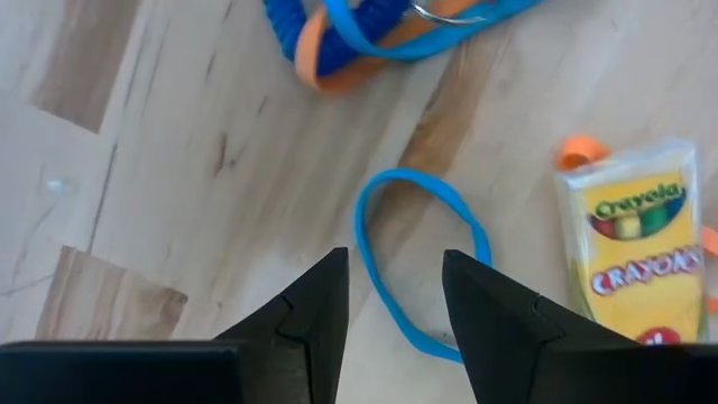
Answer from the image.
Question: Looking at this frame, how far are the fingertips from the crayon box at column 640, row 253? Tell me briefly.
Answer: From the end effector fingertips to the crayon box at column 640, row 253 it is 0.073m.

